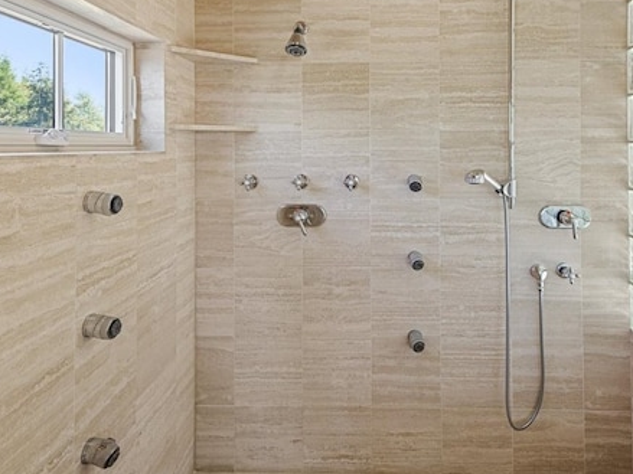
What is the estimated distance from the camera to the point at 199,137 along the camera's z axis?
2.46m

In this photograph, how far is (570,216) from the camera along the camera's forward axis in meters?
2.22

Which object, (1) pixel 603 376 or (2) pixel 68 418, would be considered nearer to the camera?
(2) pixel 68 418

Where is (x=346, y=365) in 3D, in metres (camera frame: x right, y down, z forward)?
(0.14, 0.56, 2.43)

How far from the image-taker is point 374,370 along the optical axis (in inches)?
94.9

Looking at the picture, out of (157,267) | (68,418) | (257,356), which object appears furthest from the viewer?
(257,356)

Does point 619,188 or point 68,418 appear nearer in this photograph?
point 68,418

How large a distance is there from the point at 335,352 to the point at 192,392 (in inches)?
25.8

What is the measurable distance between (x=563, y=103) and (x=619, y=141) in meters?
0.29

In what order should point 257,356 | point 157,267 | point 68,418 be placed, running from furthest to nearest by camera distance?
point 257,356 → point 157,267 → point 68,418

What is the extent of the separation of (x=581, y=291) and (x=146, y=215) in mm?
1790

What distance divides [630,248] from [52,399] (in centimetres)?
218

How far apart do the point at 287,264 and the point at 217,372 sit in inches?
22.8

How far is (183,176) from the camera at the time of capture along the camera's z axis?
7.71 ft

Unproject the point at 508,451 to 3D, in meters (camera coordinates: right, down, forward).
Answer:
(0.84, 0.93, 2.35)

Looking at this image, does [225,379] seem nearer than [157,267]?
No

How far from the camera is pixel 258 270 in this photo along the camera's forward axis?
2469 mm

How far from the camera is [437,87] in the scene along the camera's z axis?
2308 millimetres

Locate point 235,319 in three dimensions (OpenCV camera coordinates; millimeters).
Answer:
(-355, 365, 2491)

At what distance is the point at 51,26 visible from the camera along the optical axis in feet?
5.41

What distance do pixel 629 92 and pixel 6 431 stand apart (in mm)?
2422

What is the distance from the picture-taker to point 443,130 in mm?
2313

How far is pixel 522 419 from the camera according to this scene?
2.33m
